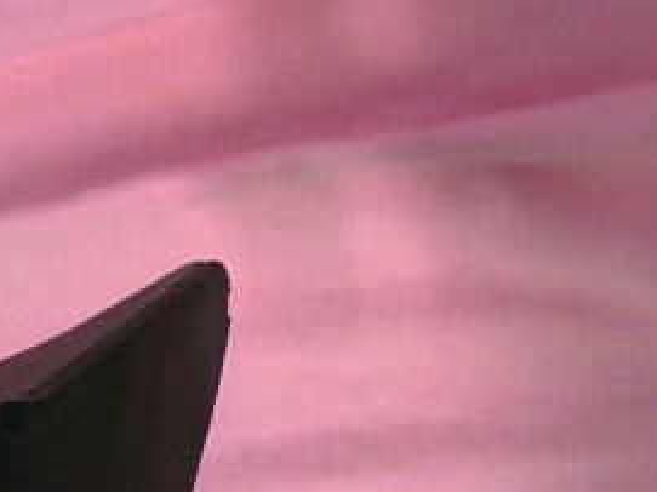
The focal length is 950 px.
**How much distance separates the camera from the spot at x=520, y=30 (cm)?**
16.3 centimetres

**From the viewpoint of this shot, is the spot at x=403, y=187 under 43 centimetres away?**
Yes

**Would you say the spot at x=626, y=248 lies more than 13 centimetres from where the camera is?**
Yes

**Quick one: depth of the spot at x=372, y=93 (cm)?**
17.7 centimetres

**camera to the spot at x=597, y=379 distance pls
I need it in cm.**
18.2 centimetres

